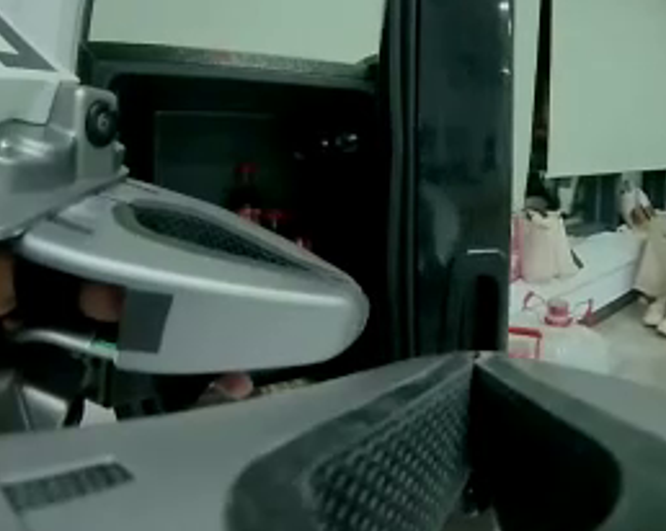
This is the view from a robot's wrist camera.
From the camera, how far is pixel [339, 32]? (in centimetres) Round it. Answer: 118
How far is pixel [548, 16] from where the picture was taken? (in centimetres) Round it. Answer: 145
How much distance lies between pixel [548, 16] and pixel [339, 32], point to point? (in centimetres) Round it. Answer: 116
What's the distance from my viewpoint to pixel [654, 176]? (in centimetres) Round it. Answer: 241
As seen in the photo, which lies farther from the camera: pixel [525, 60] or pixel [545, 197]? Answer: pixel [545, 197]
